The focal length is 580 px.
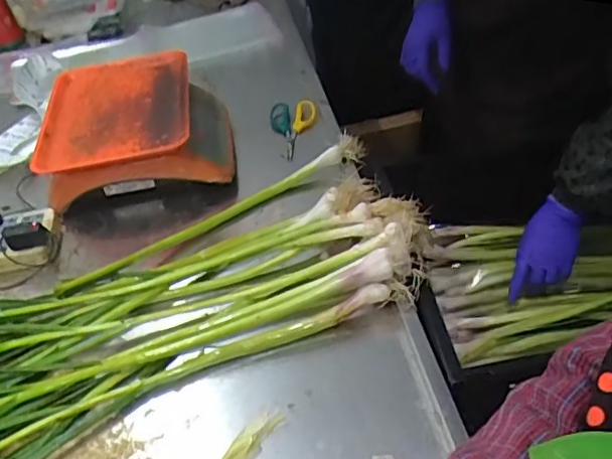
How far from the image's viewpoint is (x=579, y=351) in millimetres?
395

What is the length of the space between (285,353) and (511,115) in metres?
0.45

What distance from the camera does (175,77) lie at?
3.248 ft

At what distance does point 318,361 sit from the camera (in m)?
0.71

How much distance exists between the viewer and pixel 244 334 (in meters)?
0.71

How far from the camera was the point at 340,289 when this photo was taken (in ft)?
2.31

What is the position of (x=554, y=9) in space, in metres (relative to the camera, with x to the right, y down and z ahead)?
(0.256, -0.227, 0.602)

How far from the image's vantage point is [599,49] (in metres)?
0.75

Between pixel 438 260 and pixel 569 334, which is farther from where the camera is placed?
pixel 438 260

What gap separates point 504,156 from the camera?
0.86 metres

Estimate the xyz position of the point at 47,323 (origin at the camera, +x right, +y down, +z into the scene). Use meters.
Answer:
(-0.326, 0.119, 0.736)

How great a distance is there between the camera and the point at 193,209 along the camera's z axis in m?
0.95

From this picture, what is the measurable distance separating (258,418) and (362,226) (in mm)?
277

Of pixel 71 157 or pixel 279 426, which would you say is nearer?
pixel 279 426

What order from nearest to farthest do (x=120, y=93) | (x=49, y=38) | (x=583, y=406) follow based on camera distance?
(x=583, y=406), (x=120, y=93), (x=49, y=38)

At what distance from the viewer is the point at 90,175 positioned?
89.5 centimetres

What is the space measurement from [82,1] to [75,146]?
0.63m

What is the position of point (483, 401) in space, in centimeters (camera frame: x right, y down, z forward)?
(18.7, 18.1, 61.4)

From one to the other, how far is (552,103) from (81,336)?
2.244ft

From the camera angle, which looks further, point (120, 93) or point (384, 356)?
point (120, 93)

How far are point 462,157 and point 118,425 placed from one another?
57.1 cm

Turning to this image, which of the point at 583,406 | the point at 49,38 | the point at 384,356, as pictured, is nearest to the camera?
the point at 583,406

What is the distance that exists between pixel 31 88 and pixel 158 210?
18.94 inches
